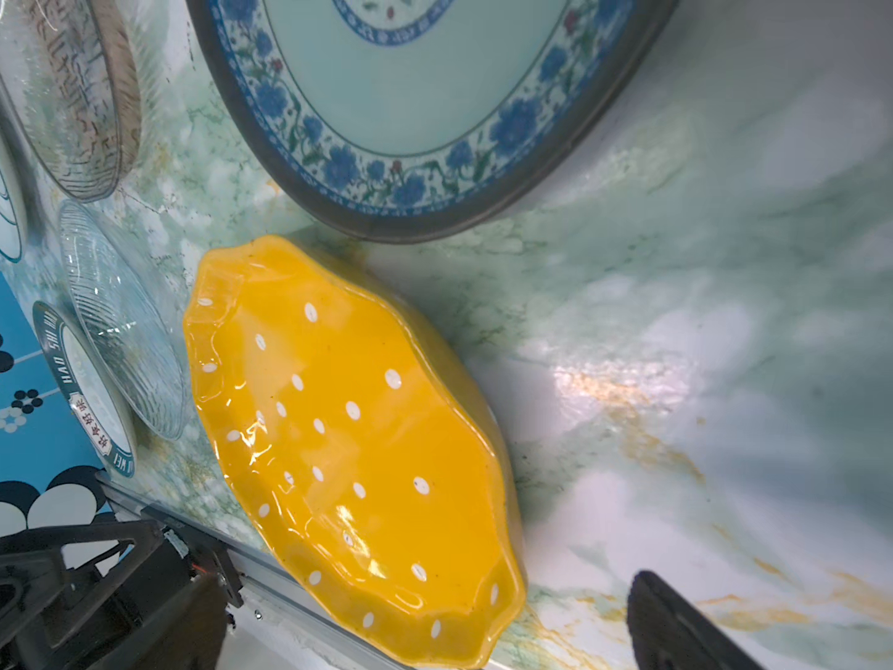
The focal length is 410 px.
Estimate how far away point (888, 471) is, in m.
0.089
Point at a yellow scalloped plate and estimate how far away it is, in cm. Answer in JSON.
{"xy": [347, 417], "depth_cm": 18.2}
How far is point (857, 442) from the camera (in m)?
0.090
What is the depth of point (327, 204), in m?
0.134
